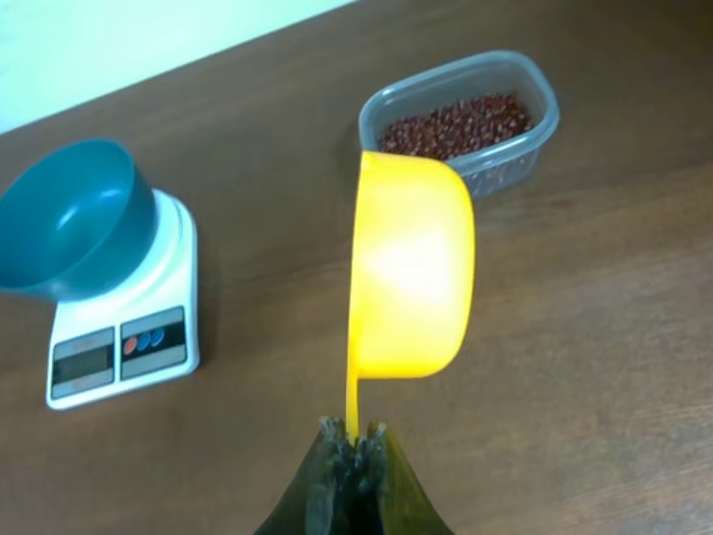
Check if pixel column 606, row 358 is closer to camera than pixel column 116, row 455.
Yes
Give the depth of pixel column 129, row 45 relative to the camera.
Approx. 66.7 centimetres
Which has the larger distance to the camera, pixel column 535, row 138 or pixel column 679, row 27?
Pixel column 679, row 27
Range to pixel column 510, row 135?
Approx. 41.9 centimetres
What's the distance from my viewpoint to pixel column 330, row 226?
Approx. 47.8 centimetres
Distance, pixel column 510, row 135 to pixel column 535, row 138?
Approx. 4.9 centimetres
